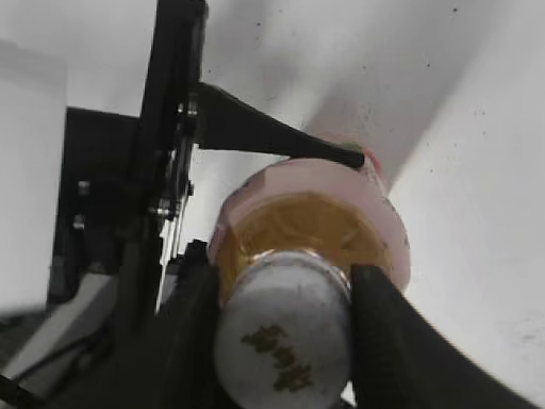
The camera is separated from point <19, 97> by 4.9 inches.
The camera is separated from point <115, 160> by 7.2 inches.
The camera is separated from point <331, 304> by 4.1 inches.
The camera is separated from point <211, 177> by 12.9 inches.
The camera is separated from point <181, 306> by 3.8 inches.
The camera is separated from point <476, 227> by 12.0 inches.
